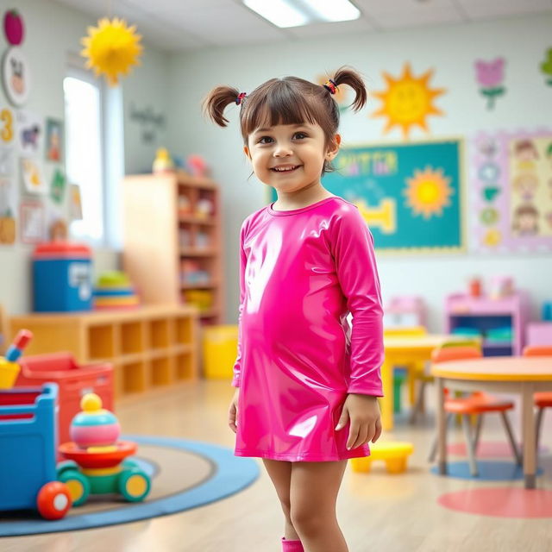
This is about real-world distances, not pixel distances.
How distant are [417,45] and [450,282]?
2.01m

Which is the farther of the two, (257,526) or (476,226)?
(476,226)

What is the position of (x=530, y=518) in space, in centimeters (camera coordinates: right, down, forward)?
(88, 84, 306)

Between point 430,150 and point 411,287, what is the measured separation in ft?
3.81

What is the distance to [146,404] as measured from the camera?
19.9 ft

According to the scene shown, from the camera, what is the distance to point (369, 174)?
7.59m

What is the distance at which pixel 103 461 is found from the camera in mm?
3326

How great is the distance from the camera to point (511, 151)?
7.22 meters

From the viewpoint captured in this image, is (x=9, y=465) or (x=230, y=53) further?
(x=230, y=53)

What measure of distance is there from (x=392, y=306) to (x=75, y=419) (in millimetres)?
4269

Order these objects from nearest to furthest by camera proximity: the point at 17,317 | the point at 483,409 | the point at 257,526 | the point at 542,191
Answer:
1. the point at 257,526
2. the point at 483,409
3. the point at 17,317
4. the point at 542,191

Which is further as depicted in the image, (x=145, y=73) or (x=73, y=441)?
(x=145, y=73)

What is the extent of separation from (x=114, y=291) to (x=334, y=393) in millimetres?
5044

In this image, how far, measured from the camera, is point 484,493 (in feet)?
11.2

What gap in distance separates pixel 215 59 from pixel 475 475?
5.30m

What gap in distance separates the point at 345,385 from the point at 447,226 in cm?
588

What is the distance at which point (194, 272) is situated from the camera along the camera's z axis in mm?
7555

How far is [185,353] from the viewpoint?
724cm

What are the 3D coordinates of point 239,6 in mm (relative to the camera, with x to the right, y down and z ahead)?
(-276, -2029, 6680)

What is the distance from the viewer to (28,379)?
153 inches

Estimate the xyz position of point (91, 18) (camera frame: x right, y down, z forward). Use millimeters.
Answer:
(-1449, -2025, 6980)

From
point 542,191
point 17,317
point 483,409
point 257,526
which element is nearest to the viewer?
point 257,526

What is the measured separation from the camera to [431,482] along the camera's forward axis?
143 inches
